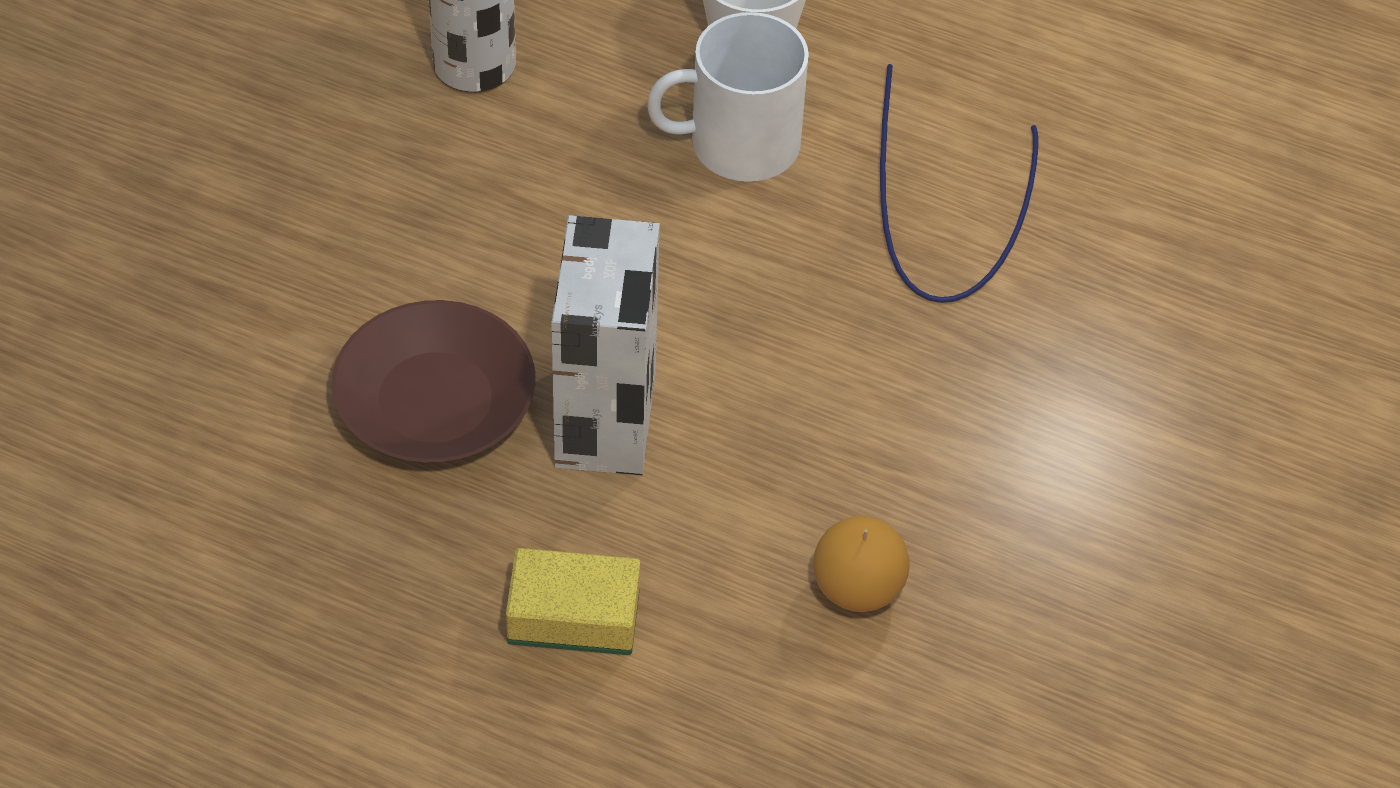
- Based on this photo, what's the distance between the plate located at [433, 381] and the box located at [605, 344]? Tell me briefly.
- My estimate is 0.7 feet.
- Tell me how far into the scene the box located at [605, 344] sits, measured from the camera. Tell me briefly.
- 6.0 feet.
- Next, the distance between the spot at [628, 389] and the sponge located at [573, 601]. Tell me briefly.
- About 0.5 feet, straight-line.
